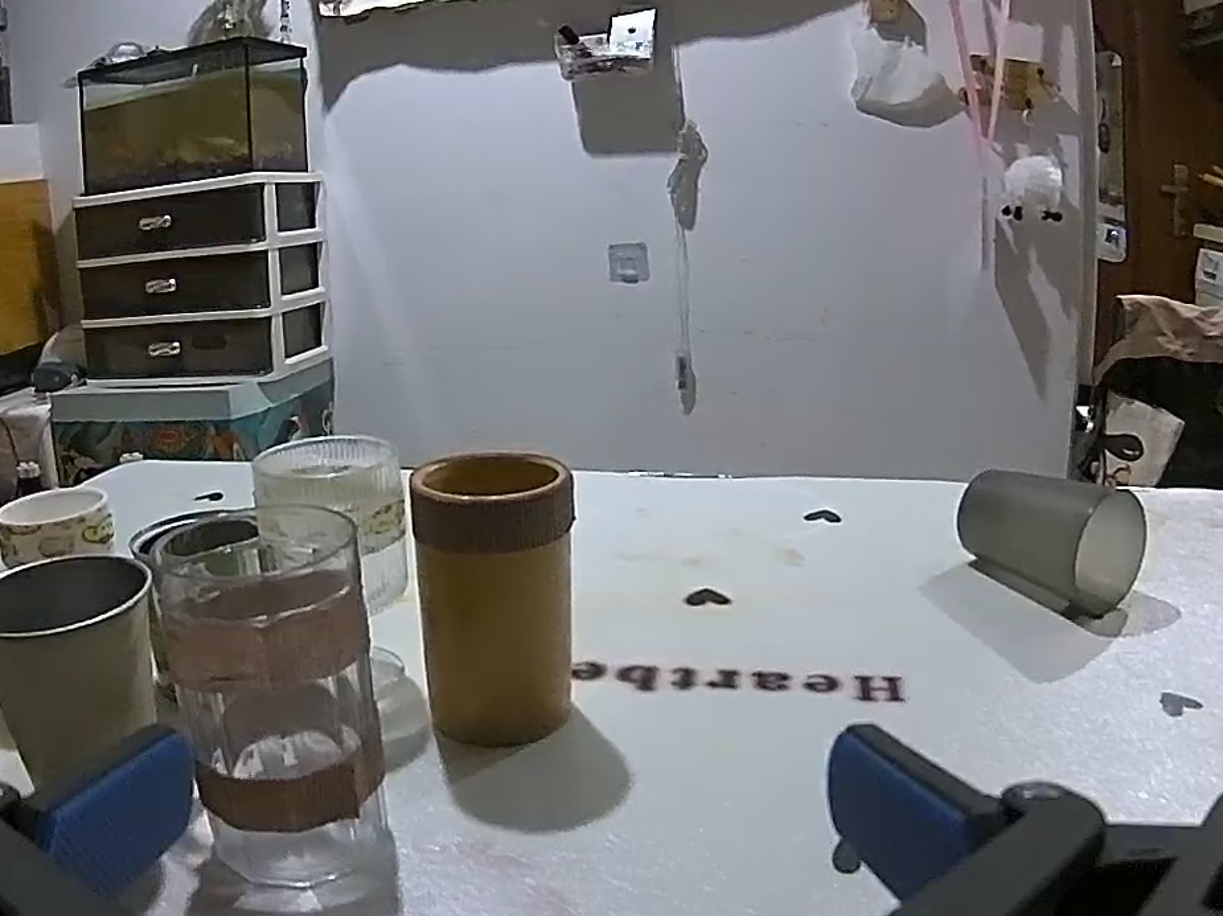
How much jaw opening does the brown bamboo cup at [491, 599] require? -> 6.6 centimeters
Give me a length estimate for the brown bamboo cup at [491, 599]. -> 13.6 centimeters
